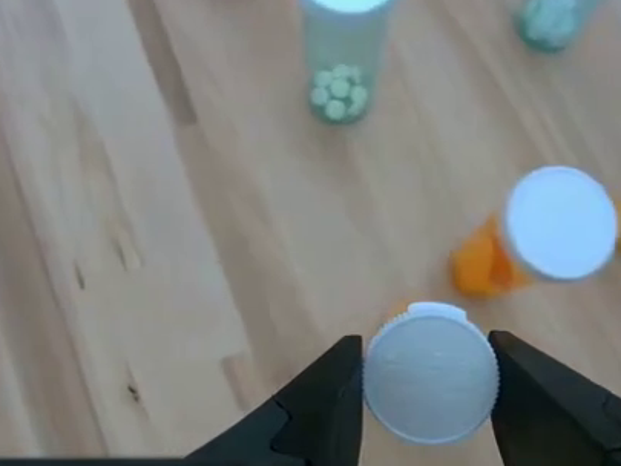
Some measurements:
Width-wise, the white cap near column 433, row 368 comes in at 0.026 metres.
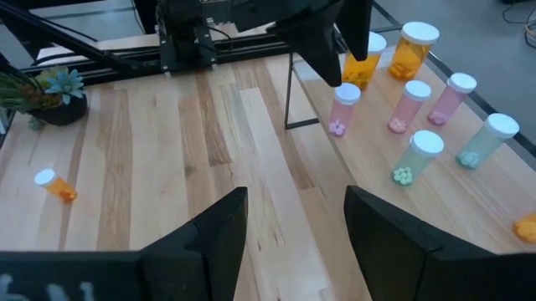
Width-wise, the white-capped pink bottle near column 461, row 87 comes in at 0.024 metres.
